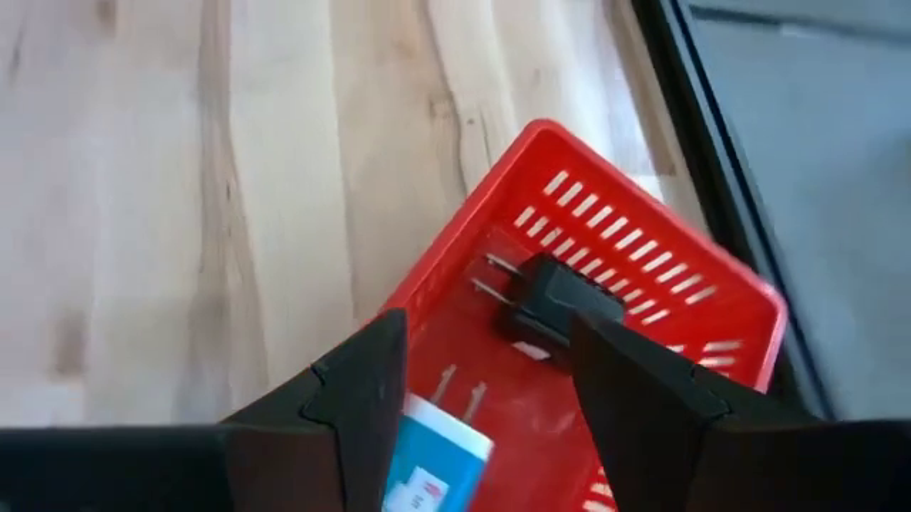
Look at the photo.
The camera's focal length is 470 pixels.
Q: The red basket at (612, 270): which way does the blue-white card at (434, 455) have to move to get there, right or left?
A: Right
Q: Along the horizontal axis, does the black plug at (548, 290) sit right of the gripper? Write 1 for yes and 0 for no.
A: 1
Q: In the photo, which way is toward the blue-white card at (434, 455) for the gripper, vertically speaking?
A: Down
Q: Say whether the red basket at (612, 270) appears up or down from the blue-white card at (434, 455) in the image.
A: Up
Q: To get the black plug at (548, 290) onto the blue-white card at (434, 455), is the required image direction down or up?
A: Down
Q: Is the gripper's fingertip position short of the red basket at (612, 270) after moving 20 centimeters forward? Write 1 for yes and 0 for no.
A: 0
